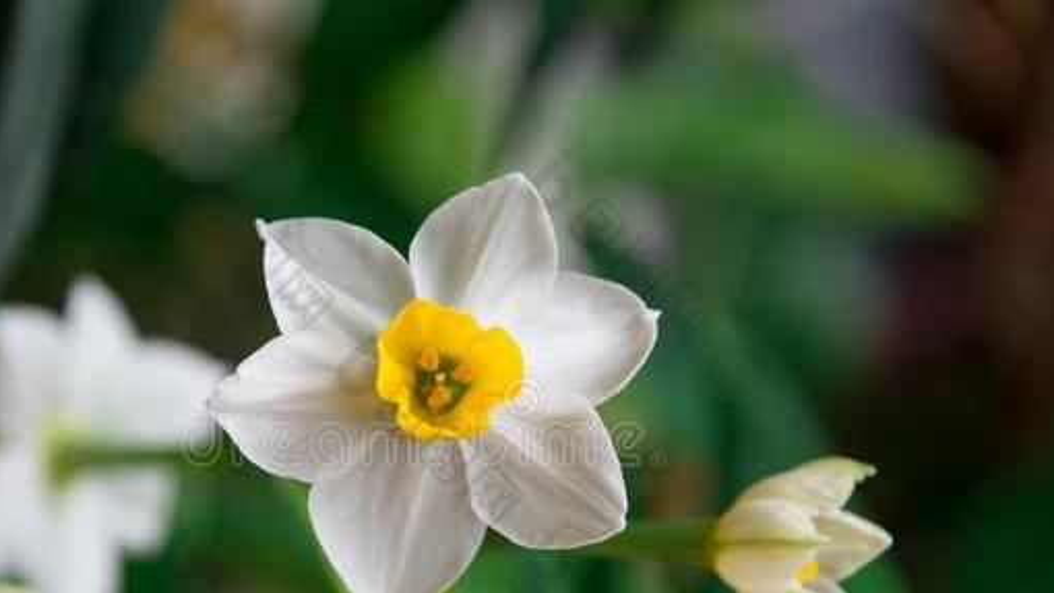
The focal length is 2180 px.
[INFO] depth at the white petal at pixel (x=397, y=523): 17 cm.
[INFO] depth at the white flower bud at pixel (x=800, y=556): 18 cm.
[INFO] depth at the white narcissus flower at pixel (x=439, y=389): 18 cm.
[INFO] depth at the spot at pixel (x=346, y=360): 18 cm.
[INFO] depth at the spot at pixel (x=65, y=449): 25 cm.
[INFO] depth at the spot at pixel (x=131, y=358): 25 cm.
